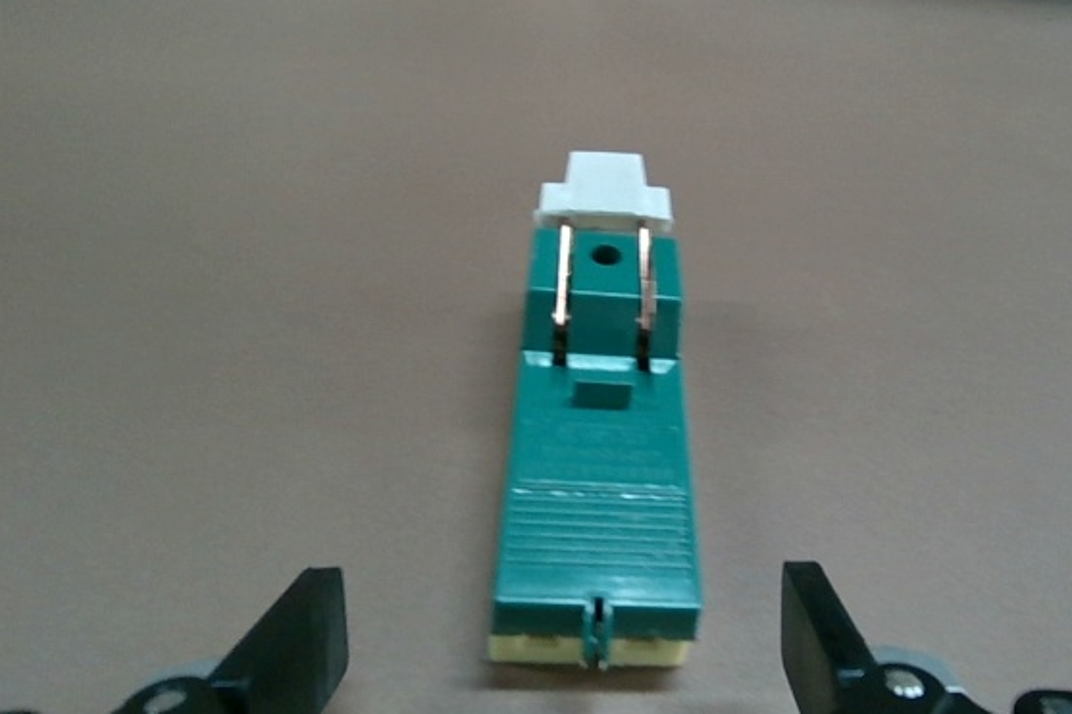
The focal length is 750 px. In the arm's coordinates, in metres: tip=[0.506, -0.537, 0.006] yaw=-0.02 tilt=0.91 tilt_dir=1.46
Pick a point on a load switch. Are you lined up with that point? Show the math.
Load switch: at (597, 484)
Spot straight below the gripper: (567, 580)
Offset right in the picture ≈ 0.006 m
Offset up in the picture ≈ 0.015 m
Picture right, in the arm's axes = (cos(yaw), sin(yaw)) = (cos(-0.02), sin(-0.02)) = (1.000, -0.020)
Picture up, in the arm's axes = (-sin(yaw), cos(yaw)) = (0.020, 1.000)
Move = offset right * picture right + offset up * picture up = 0.006 * (1.000, -0.020) + 0.015 * (0.020, 1.000) = (0.006, 0.015) m
New position = tip + move = (0.506, -0.537) + (0.006, 0.015) = (0.512, -0.522) m
Distance to move = sqrt(0.006^2 + 0.015^2) = 0.016 m
Lined up (within 0.02 m)? 0.016 < 0.02, so yes
